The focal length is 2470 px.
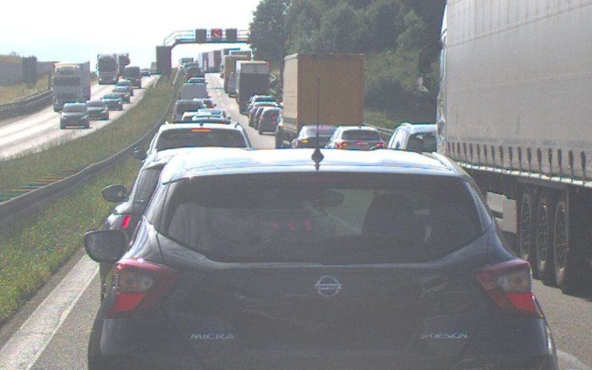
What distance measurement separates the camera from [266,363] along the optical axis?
8.53 meters

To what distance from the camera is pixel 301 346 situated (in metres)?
8.63

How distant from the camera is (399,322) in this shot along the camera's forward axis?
8.82m

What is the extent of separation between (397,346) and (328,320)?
279 millimetres

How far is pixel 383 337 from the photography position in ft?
28.7

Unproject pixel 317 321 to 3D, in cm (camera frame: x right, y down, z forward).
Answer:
(8, 47, 864)

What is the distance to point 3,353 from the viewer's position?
17.1 m

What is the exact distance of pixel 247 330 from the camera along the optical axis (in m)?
8.63

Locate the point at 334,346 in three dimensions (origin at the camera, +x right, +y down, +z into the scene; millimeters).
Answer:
(137, 561, 8640)

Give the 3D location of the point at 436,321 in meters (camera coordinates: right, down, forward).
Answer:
(0.49, 0.48, 8.70)

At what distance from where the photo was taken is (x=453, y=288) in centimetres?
876

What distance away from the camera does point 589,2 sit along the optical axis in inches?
919

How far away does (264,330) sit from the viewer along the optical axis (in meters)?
8.69
